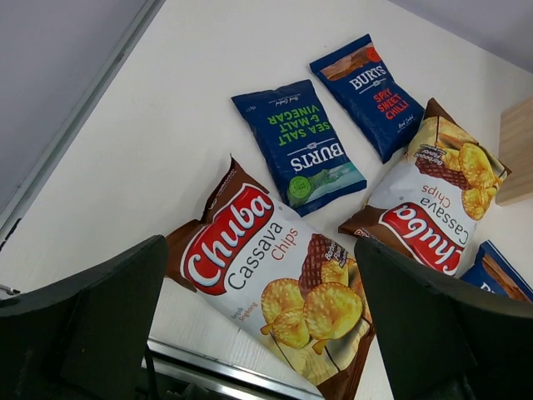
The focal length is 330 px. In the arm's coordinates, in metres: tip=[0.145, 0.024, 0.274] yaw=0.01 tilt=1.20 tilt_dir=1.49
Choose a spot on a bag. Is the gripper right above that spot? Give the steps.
Bag: pixel (313, 172)
Spot straight below the gripper: (220, 281)
Offset right in the picture ≈ 0.122 m
Offset up in the picture ≈ 0.153 m
Picture right, in the arm's axes = (cos(yaw), sin(yaw)) = (cos(0.01), sin(0.01)) = (1.000, 0.010)
Picture up, in the arm's axes = (-sin(yaw), cos(yaw)) = (-0.010, 1.000)
Move = offset right · picture right + offset up · picture up = 0.122 · (1.000, 0.010) + 0.153 · (-0.010, 1.000) = (0.120, 0.154) m
Target = tip + move = (0.145, 0.024) + (0.120, 0.154) = (0.265, 0.178) m
Distance to move = √(0.120² + 0.154²) = 0.195 m
Lined up (within 0.02 m)? 0.195 ≥ 0.02, so no
